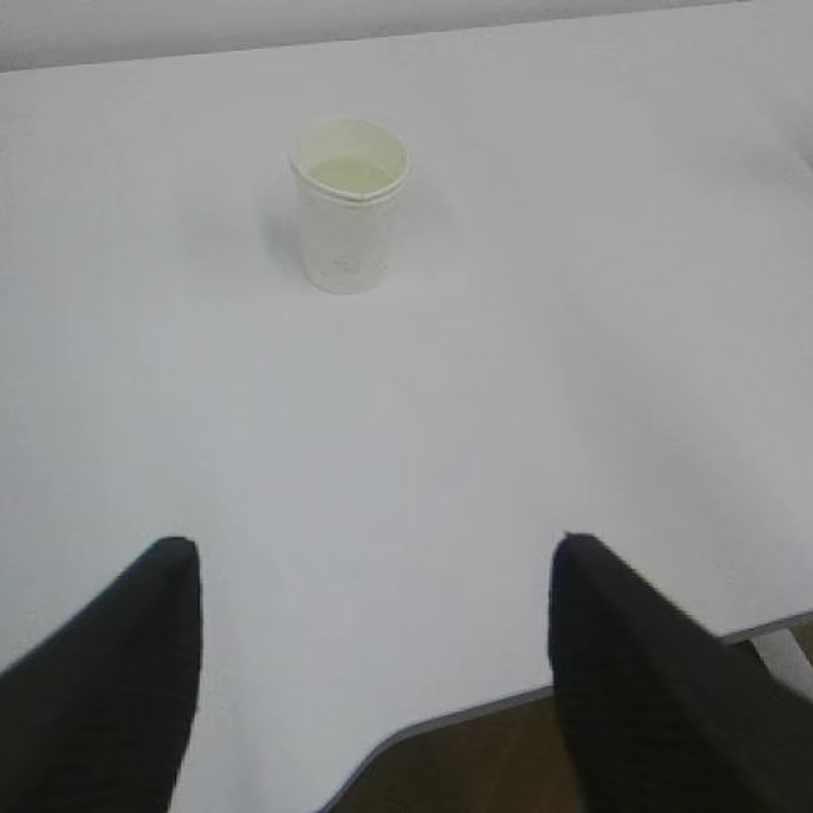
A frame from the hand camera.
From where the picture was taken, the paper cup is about 519 mm away.
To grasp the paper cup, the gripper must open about 57 mm.
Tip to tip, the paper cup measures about 105 mm.
